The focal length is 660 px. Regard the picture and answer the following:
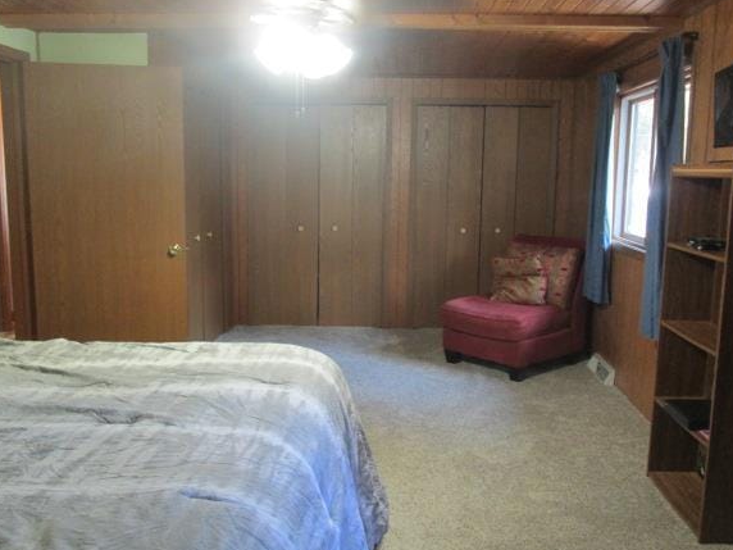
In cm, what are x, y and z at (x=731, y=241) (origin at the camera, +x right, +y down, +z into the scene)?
(127, -12, 226)

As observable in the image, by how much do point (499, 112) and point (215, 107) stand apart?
2246mm

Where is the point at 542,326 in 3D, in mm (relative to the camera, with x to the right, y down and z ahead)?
(1163, 338, 4315)

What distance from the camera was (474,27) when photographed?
131 inches

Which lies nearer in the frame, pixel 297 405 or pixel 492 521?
pixel 297 405

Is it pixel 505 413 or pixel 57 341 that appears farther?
pixel 505 413

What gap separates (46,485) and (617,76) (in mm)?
4064

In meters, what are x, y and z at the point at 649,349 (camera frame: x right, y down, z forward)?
(1.59, 0.42, 3.66)

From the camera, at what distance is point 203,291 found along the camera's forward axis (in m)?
4.67

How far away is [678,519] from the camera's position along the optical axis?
2557 mm

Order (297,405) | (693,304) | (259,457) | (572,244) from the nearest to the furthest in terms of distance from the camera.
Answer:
(259,457) → (297,405) → (693,304) → (572,244)

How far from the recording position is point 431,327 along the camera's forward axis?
5627 millimetres

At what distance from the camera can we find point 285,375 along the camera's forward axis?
2018 millimetres

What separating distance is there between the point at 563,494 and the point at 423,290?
296 cm

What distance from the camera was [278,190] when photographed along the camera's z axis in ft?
18.2

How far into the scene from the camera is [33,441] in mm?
1552

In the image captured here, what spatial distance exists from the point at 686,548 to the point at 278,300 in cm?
389

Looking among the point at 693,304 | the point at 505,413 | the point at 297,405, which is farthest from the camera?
the point at 505,413

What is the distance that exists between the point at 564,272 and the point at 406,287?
4.77 ft

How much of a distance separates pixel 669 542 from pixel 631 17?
2467 millimetres

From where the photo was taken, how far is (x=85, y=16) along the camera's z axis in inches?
132

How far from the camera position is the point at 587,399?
12.9ft
